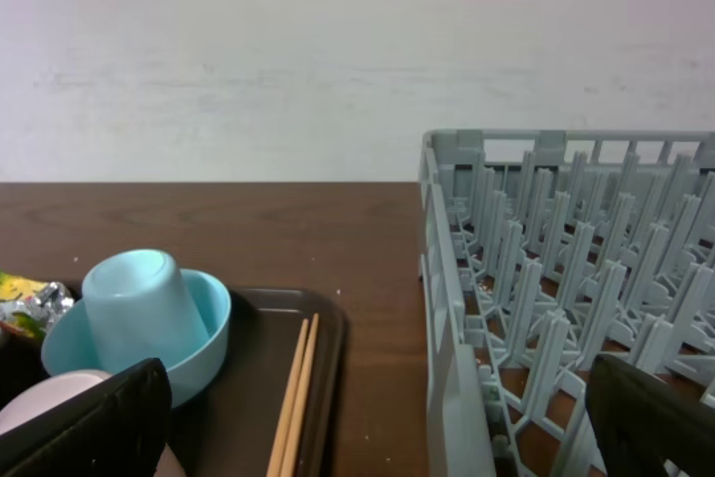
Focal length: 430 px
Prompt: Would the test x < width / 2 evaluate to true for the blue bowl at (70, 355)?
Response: yes

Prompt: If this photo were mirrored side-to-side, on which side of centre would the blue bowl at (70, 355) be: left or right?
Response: right

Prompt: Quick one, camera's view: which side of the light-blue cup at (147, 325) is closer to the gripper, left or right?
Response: right

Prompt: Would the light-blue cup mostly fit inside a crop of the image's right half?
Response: no

